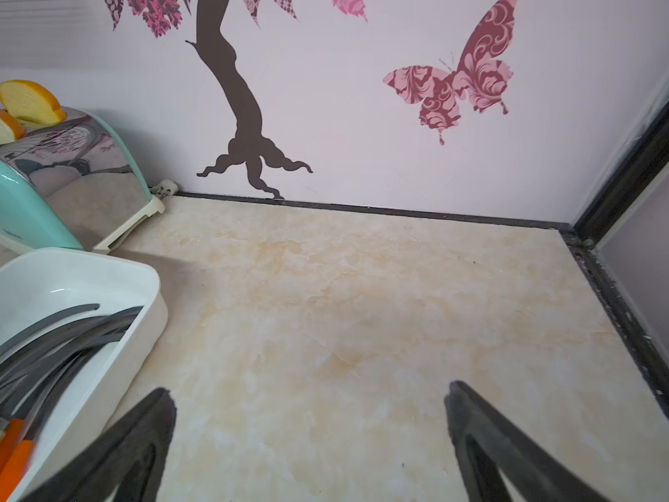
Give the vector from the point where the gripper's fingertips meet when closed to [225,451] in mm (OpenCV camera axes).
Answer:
(-107, 148, 195)

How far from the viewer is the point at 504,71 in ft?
1.340

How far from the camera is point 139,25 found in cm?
42.3

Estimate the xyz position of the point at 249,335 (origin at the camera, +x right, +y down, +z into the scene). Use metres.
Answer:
(-0.118, 0.106, 0.378)

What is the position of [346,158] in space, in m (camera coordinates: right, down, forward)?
(0.020, -0.160, 0.517)

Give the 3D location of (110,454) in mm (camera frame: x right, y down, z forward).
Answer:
(-53, 45, 64)

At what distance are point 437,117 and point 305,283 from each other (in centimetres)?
32.3

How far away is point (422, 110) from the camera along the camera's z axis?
45.3 cm

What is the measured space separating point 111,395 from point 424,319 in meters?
0.382

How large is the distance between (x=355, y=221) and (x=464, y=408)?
462 millimetres

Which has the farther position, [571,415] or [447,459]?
[571,415]

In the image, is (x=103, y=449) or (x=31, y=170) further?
(x=31, y=170)

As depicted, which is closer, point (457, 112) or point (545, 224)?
point (457, 112)

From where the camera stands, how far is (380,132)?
48.2 centimetres

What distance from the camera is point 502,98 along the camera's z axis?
430 mm

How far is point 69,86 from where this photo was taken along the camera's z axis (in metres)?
0.500

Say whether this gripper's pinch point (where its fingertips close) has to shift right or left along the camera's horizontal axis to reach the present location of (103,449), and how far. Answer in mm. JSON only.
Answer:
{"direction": "left", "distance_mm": 48}

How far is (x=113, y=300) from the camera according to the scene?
390 mm

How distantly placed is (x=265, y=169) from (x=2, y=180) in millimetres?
376

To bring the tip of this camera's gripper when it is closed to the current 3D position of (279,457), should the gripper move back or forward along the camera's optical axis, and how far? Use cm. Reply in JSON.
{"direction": "forward", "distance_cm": 19.3}

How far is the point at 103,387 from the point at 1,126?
37.9 centimetres

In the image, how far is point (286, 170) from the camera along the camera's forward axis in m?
0.548

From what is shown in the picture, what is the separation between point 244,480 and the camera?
27.7 cm

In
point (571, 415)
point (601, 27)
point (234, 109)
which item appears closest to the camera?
point (571, 415)

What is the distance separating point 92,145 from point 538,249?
72.9 centimetres

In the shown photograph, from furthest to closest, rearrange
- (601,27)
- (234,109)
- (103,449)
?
(234,109), (601,27), (103,449)

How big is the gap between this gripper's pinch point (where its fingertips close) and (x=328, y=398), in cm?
25.8
